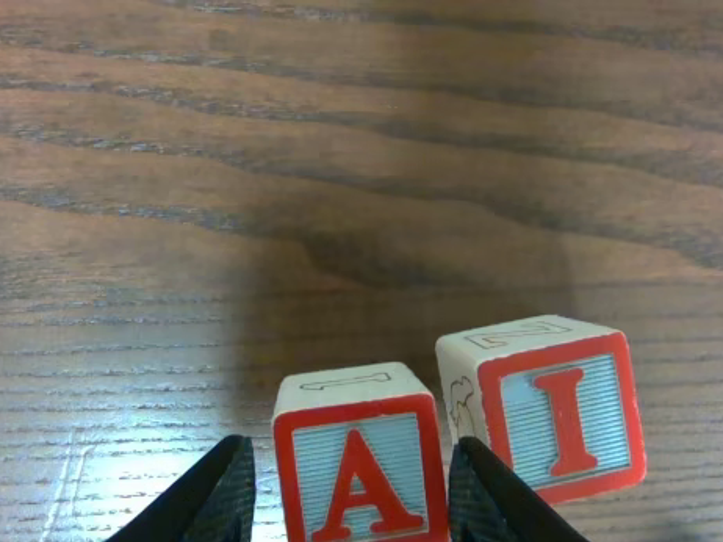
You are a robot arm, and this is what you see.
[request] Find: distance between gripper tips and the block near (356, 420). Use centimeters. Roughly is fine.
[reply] ~1 centimeter
